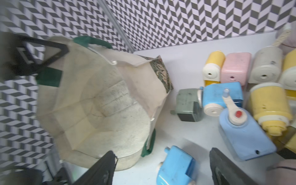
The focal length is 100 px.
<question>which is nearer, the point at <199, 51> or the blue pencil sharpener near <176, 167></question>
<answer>the blue pencil sharpener near <176, 167></answer>
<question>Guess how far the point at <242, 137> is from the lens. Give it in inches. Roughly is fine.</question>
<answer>7 inches</answer>
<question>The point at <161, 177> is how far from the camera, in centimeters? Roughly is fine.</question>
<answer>19 centimeters</answer>
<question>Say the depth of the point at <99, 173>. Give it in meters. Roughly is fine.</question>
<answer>0.07 meters</answer>
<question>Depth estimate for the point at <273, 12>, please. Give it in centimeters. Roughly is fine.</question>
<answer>34 centimeters</answer>
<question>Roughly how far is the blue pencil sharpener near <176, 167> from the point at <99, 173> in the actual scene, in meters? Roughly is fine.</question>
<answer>0.16 meters</answer>
